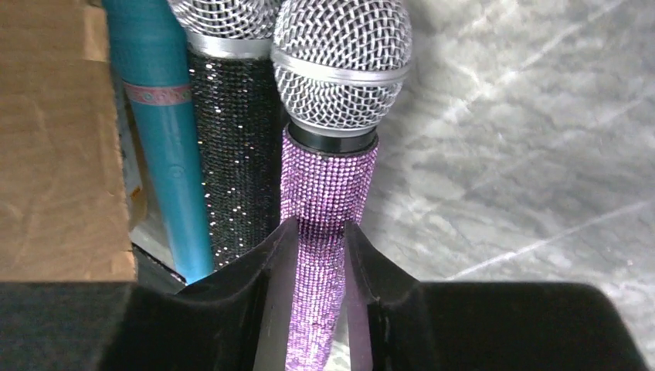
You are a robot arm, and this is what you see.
Estimate the camera's range to the teal microphone @ column 167, row 154. [mm] No need to be exact.
174

Which one is less deep in the scene, the black glitter microphone @ column 235, row 178 or the purple glitter microphone @ column 328, row 178?
purple glitter microphone

Tell me how far it is between the black glitter microphone @ column 235, row 178 and the purple glitter microphone @ column 328, row 178. [mm] No need to be exact.
51

The point at column 347, row 137 — depth? [mm] No need to be exact.
126

What's the straight distance from the point at column 96, row 147 over to the teal microphone @ column 167, row 154? [mm] No need to be exact.
47

